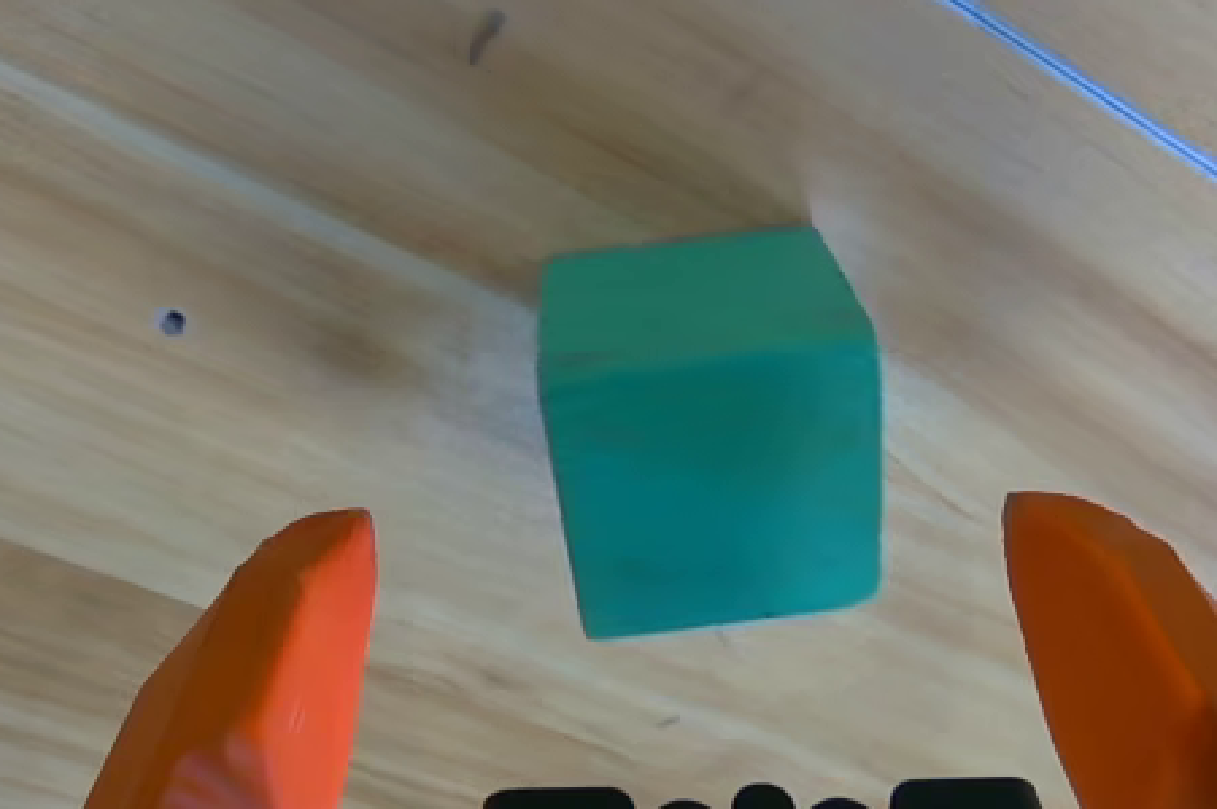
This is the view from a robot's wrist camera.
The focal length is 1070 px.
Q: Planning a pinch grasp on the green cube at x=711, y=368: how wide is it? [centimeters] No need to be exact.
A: 4 cm
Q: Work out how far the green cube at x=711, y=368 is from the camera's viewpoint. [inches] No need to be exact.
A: 5 in
